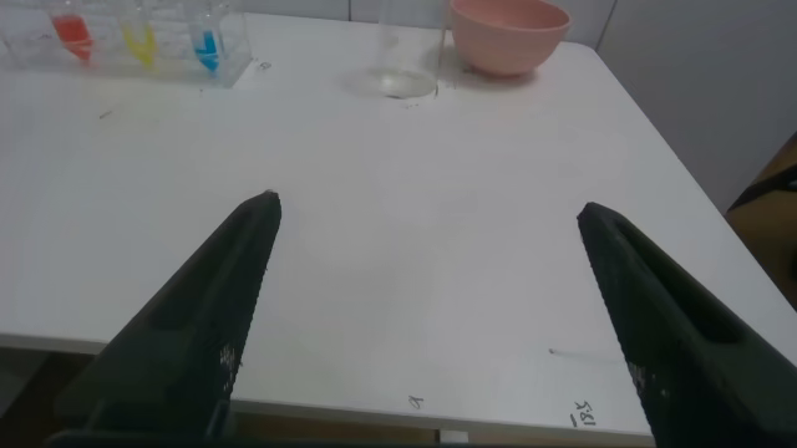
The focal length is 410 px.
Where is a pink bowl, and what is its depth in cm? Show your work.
Position in the image: (511, 31)
Edge pixels: (453, 38), (562, 38)
Apparent size = 562 - 453 = 109 px
True size ≈ 12.6 cm
Distance = focal length · true size / apparent size = 410 · 12.6 / 109 = 47.4 cm
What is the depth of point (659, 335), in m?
0.083
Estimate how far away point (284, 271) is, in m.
0.273
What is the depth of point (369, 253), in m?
0.289
